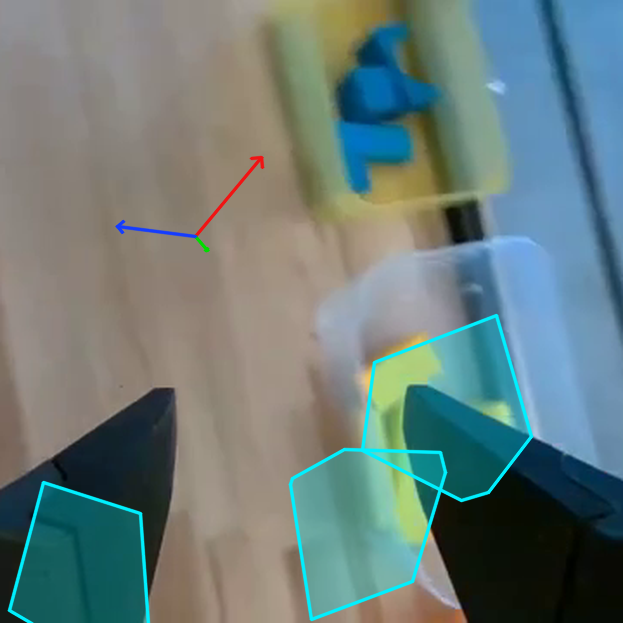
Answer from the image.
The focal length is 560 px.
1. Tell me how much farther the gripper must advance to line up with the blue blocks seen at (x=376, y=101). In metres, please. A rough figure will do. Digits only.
0.32
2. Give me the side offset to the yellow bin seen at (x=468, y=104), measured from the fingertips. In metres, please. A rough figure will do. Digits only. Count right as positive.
+0.15
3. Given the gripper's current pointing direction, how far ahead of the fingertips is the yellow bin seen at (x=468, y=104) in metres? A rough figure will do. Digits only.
0.34
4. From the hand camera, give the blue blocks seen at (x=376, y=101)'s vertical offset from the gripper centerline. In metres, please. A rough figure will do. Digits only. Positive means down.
-0.06
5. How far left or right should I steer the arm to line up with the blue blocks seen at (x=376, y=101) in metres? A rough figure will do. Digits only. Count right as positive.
+0.08
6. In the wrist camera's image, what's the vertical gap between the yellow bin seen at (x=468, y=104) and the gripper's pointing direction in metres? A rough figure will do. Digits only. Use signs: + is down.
-0.05
